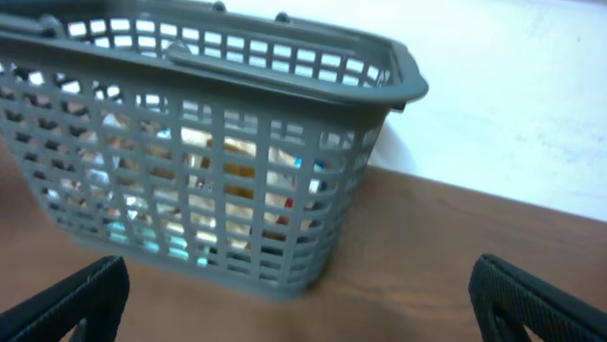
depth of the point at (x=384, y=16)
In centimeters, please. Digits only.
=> 53.9
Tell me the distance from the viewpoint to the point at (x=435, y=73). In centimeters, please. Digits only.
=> 56.6
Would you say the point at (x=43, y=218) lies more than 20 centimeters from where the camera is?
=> yes
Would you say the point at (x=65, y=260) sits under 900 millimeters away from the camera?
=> yes
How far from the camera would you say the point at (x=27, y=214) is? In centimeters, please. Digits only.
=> 42.7
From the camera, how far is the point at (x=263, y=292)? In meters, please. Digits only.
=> 0.371
